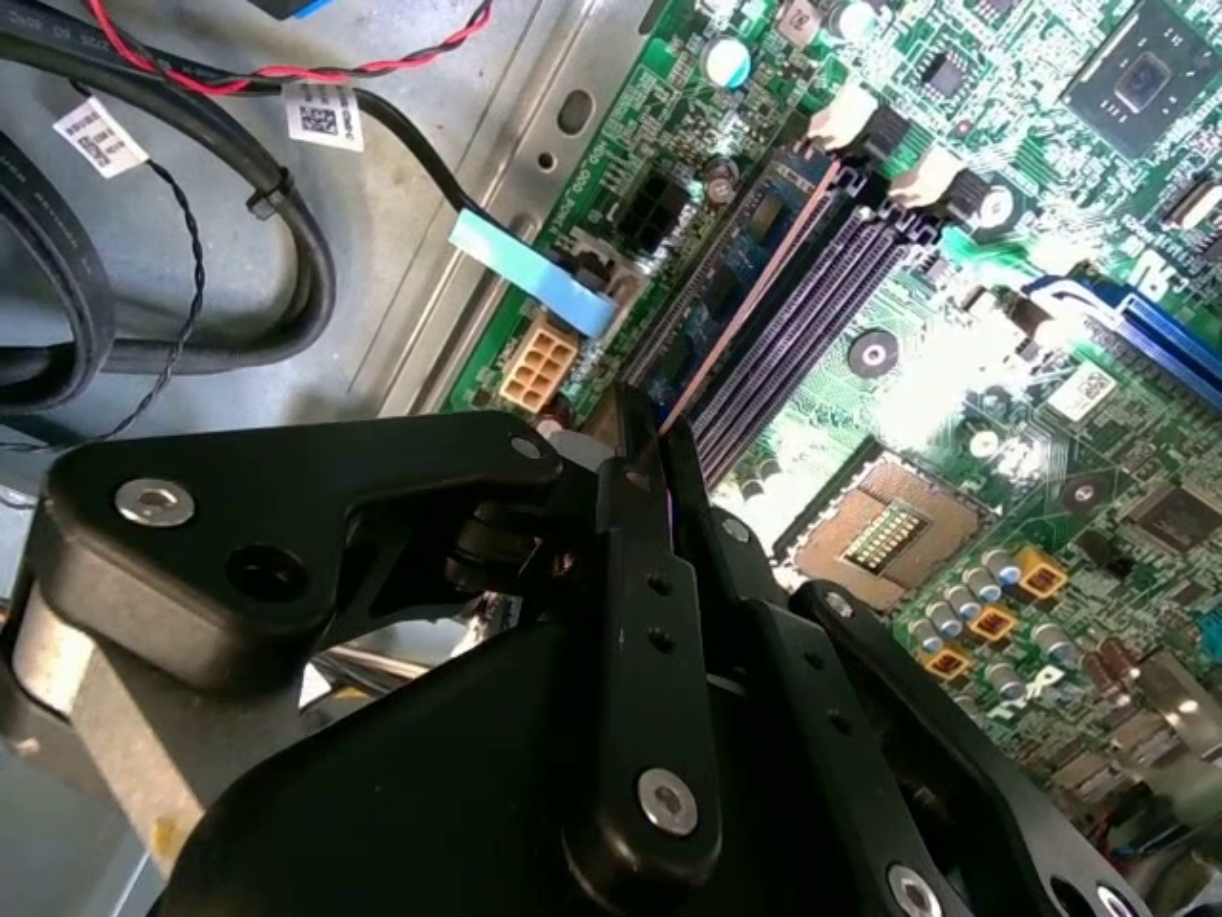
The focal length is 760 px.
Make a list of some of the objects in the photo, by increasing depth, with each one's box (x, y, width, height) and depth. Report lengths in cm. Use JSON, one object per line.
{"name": "thick black cable", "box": [0, 0, 336, 374], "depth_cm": 12.6}
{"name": "thick black cable", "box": [0, 132, 115, 284], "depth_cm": 13.8}
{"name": "light blue tape strip", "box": [451, 210, 166, 128], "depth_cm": 14.8}
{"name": "thick black cable", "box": [0, 160, 206, 293], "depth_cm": 15.2}
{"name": "green motherboard", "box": [449, 0, 773, 812], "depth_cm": 19.2}

